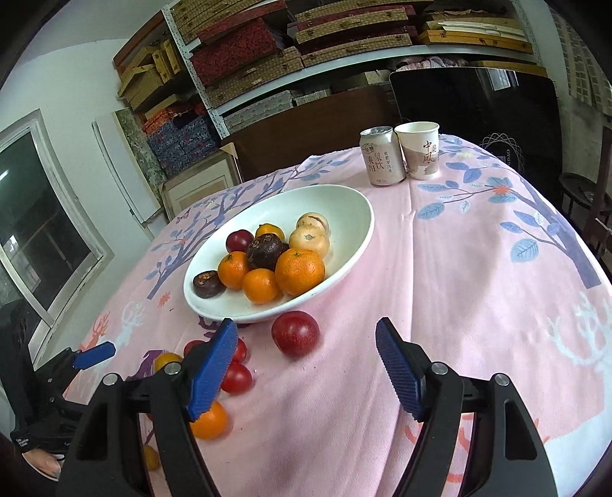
After rotating the frame by 180°, which direction from the paper cup, left or right, would you look to find the red plum?
right

If this picture were rotated 180 degrees, would the red plum end up to the right or left of the paper cup?
right

